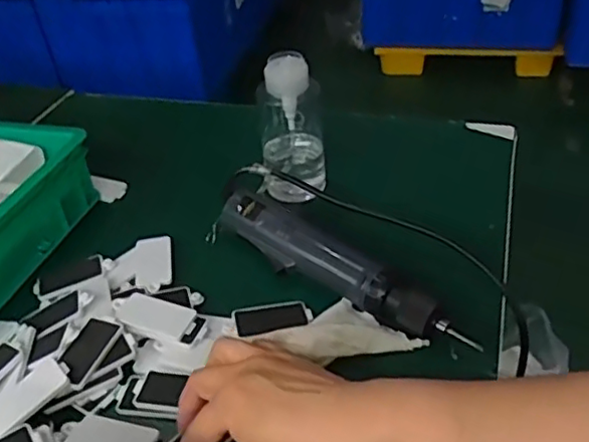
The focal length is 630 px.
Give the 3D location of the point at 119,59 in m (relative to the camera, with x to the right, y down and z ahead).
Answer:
(-0.525, -0.483, 1.877)

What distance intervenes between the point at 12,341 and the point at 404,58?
76.63 inches

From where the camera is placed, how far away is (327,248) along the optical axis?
1.726ft

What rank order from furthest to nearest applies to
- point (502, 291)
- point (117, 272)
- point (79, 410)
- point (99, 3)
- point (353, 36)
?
point (353, 36) → point (99, 3) → point (117, 272) → point (502, 291) → point (79, 410)

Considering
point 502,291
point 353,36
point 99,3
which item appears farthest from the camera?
point 353,36

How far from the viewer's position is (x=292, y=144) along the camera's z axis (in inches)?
25.57

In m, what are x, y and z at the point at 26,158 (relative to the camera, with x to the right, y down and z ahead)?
(-0.267, -0.063, 0.626)

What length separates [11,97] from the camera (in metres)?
0.837

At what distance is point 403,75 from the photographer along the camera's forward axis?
222.9cm

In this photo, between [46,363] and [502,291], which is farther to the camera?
[502,291]

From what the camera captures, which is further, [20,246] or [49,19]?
[49,19]

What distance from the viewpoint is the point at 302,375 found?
0.374 m

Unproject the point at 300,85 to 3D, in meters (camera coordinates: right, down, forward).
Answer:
(0.005, -0.126, 0.585)

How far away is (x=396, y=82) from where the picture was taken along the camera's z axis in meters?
2.135

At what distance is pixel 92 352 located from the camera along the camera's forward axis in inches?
18.51

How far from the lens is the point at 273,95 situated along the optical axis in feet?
1.914

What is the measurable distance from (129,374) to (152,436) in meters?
0.060

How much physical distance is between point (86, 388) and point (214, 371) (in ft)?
0.372

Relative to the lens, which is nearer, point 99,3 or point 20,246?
point 20,246

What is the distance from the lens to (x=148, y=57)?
1.846m

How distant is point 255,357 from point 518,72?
6.590ft

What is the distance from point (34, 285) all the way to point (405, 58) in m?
1.885

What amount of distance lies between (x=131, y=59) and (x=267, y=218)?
1.463 metres
